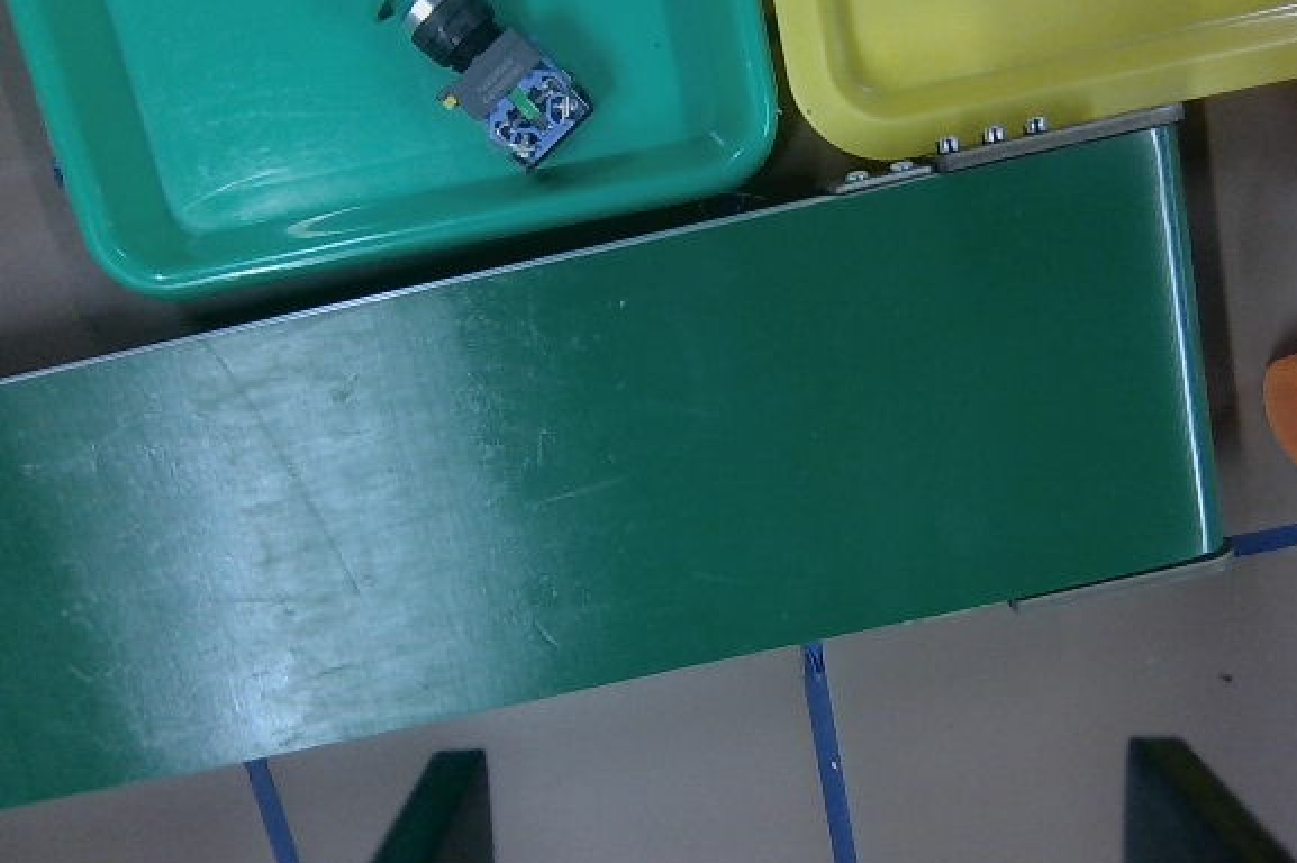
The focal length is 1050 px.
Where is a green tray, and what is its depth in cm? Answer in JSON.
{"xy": [248, 131], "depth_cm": 38.8}
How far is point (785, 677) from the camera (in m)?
0.450
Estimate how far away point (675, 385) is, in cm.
34.4
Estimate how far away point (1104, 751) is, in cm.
46.3
